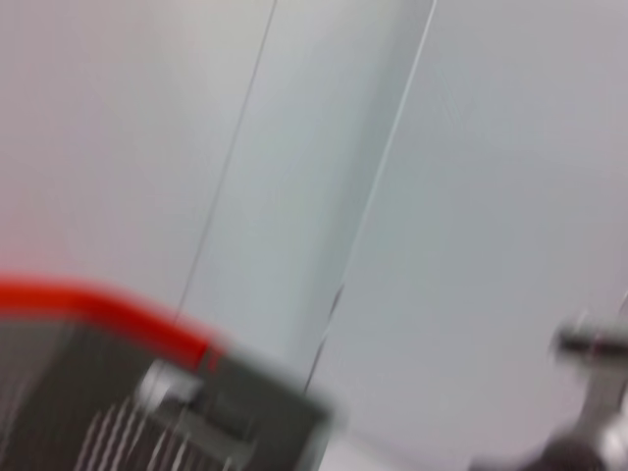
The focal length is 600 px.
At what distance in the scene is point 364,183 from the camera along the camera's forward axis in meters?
0.941

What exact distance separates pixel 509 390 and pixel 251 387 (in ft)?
1.859

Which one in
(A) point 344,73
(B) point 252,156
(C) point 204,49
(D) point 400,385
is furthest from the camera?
(D) point 400,385

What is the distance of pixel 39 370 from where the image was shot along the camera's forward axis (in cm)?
46.3

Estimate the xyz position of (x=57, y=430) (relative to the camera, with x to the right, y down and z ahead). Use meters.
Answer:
(-0.196, 0.150, 0.473)

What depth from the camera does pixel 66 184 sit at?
1.524 ft

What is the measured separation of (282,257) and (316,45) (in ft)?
0.880

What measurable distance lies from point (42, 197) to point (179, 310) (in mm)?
218

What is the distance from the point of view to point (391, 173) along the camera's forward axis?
3.157 feet

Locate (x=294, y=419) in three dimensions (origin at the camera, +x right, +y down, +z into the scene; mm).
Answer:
(-9, 122, 406)

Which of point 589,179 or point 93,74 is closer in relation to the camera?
point 93,74

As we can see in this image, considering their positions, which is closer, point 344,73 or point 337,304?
point 344,73

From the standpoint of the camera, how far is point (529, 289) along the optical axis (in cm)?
87.7

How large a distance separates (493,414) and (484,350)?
0.092 meters

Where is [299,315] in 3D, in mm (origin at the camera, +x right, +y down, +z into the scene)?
(-12, 112, 881)

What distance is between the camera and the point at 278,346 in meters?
0.851

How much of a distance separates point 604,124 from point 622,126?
2.3 cm

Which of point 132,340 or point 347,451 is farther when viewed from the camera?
point 347,451

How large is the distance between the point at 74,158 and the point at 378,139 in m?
0.562

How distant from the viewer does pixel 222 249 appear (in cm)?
66.5

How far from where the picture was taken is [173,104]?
53.4 cm

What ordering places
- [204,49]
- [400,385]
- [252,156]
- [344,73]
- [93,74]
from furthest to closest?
1. [400,385]
2. [344,73]
3. [252,156]
4. [204,49]
5. [93,74]

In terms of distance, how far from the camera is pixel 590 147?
0.861 metres
